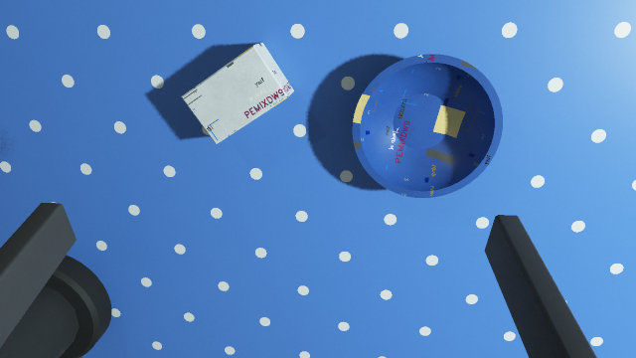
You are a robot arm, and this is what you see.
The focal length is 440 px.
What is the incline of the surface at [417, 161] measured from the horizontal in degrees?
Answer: Approx. 37°
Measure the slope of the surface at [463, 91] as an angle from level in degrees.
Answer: Approx. 42°
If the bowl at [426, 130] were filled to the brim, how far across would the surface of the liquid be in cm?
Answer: Approx. 7.4 cm
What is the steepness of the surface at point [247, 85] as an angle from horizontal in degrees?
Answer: Approx. 0°
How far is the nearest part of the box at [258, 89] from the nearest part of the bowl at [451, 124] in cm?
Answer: Approx. 3.8 cm
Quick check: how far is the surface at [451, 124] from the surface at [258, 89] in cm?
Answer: Approx. 11.6 cm
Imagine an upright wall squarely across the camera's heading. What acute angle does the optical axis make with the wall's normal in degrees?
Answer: Approx. 69°
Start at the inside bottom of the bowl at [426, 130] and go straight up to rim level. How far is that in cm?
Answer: Approx. 2.0 cm
